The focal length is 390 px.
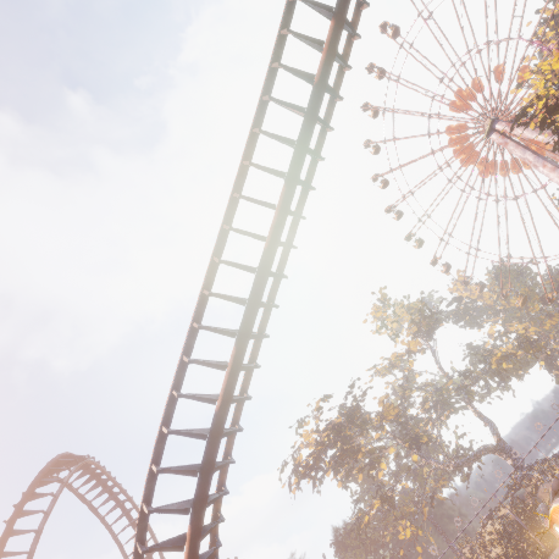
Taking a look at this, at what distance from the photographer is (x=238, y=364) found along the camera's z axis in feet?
35.1

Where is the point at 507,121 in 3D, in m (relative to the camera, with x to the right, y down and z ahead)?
(24.55, -17.10, 38.58)

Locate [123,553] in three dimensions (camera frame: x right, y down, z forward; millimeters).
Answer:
(-10754, 19084, 30687)

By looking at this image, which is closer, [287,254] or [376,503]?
[287,254]

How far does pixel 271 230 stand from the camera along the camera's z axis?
1040cm

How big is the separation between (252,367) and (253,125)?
268 inches

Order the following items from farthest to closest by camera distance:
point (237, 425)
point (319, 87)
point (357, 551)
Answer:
point (357, 551) → point (237, 425) → point (319, 87)

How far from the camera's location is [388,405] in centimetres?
4851

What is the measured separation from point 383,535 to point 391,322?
35731 mm

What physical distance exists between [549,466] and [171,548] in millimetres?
49186

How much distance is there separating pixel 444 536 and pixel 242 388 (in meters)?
75.6

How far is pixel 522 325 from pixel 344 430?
4338cm

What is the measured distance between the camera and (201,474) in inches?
421

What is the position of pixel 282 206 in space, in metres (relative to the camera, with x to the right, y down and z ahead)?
(0.12, -1.99, 10.27)

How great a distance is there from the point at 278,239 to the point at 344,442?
43.4 m

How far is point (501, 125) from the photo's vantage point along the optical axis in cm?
3905

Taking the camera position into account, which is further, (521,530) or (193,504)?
(521,530)

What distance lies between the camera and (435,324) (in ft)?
193

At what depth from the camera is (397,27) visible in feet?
156

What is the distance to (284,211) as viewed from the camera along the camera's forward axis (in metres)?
10.3

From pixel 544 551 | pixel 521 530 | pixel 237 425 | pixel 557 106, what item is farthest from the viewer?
pixel 521 530

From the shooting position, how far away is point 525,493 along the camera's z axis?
44639mm

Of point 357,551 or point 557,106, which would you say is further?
point 357,551
